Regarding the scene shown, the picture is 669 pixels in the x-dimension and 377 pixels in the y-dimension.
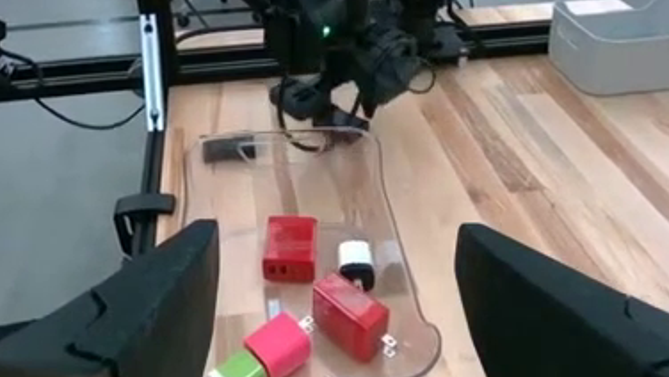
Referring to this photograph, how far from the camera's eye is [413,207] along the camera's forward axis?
0.604 metres

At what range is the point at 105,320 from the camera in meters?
0.066

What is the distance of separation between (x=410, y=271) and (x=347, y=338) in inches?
4.37

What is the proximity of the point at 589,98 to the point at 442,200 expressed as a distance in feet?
0.997

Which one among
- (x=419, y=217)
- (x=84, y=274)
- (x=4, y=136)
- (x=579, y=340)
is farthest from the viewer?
(x=4, y=136)

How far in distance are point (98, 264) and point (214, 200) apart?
49.90 inches

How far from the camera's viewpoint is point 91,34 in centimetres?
285.5

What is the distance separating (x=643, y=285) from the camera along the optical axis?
0.530 metres

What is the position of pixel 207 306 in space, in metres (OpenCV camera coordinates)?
(-0.021, 0.019, 0.095)

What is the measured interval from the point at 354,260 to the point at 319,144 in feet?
0.717

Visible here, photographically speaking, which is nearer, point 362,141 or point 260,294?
point 260,294

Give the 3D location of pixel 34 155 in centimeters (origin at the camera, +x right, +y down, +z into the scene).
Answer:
(-115.6, -12.5, 212.0)

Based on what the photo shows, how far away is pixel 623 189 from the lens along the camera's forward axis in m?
0.631

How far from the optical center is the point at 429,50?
833 millimetres

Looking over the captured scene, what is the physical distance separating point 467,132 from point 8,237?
5.359ft

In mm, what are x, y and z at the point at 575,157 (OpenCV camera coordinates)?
(270, -37, 674)

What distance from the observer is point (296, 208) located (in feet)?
1.961

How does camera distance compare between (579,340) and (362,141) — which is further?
(362,141)

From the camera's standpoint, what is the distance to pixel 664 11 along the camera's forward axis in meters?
0.850

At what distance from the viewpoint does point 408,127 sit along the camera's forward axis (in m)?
0.719

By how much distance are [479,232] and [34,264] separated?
6.114 ft

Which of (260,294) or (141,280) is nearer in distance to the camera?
(141,280)

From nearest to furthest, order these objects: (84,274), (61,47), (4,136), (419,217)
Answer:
(419,217)
(84,274)
(4,136)
(61,47)
